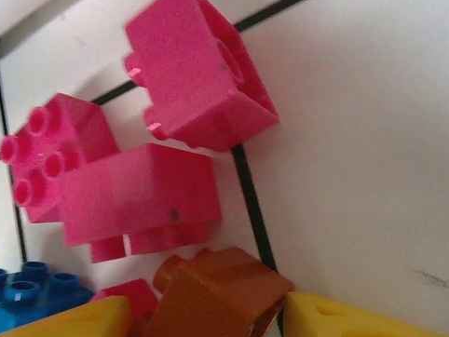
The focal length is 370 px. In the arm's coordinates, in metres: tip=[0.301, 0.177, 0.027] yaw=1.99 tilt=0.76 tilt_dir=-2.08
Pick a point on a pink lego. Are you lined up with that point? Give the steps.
Pink lego: pixel (193, 63)
Spot straight below the gripper: (206, 314)
Offset right in the image ~ 0.010 m (as if seen from straight overhead; perspective puts the point's pixel left of the landing spot)
Offset up in the image ~ 0.056 m
Image right, in the arm's axes = (cos(yaw), sin(yaw)) = (cos(1.99), sin(1.99)) = (-0.407, 0.913)
Image up, in the arm's axes = (-sin(yaw), cos(yaw)) = (-0.913, -0.407)
Move = offset right * image right + offset up * image up = 0.010 * (-0.407, 0.913) + 0.056 * (-0.913, -0.407) = (-0.055, -0.014) m
New position = tip + move = (0.301, 0.177) + (-0.055, -0.014) = (0.246, 0.163) m
Distance to move = sqrt((-0.055)**2 + (-0.014)**2) = 0.057 m
Lined up (within 0.02 m)? 0.057 >= 0.02, so no
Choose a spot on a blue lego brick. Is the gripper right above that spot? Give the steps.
Blue lego brick: pixel (0, 301)
Spot straight below the gripper: (206, 314)
Offset right in the image ~ -0.060 m
Offset up in the image ~ 0.000 m
Image right, in the arm's axes = (cos(yaw), sin(yaw)) = (cos(1.99), sin(1.99)) = (-0.407, 0.913)
Image up, in the arm's axes = (-sin(yaw), cos(yaw)) = (-0.913, -0.407)
Move = offset right * image right + offset up * image up = -0.060 * (-0.407, 0.913) + 0.000 * (-0.913, -0.407) = (0.024, -0.055) m
New position = tip + move = (0.301, 0.177) + (0.024, -0.055) = (0.325, 0.122) m
Distance to move = sqrt(0.024**2 + (-0.055)**2) = 0.060 m
Lined up (within 0.02 m)? 0.060 >= 0.02, so no
